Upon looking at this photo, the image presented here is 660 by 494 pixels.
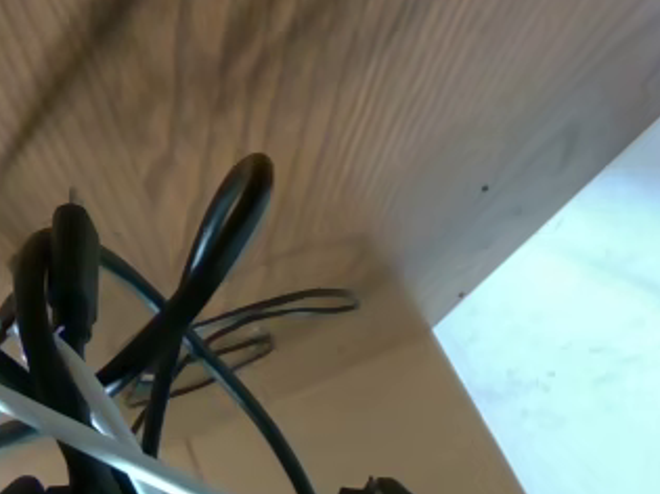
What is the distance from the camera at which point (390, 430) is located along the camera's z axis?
103.6cm

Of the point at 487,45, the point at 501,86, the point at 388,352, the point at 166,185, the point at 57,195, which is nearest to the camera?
the point at 57,195

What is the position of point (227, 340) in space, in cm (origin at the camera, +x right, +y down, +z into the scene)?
(-8.1, 7.3, 52.3)

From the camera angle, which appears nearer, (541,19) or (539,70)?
(541,19)

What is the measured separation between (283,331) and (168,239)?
0.32 meters

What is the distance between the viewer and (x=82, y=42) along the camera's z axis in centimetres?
16.0

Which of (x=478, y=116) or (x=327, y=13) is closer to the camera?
(x=327, y=13)

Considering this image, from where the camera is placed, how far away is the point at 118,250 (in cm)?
27.7

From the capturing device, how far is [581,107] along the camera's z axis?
412 millimetres

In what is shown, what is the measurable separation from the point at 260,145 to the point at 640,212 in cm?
42.7

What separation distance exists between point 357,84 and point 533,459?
0.86 metres

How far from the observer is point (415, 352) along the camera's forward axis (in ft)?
3.52

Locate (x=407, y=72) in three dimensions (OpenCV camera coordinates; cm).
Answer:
(2.7, -6.4, 26.3)

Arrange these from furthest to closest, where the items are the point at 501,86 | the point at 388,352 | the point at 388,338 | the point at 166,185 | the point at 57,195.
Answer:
the point at 388,352 → the point at 388,338 → the point at 501,86 → the point at 166,185 → the point at 57,195

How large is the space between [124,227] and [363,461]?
0.84 metres

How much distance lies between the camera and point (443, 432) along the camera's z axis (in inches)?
40.82

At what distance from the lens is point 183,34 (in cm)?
17.7

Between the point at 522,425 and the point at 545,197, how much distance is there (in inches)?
18.97

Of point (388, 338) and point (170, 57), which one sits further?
point (388, 338)

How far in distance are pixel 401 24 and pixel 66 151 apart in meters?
0.12

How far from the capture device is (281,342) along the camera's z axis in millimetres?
635

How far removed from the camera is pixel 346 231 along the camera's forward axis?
0.41 metres

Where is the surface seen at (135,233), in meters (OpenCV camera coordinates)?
(-0.080, -0.006, 0.270)
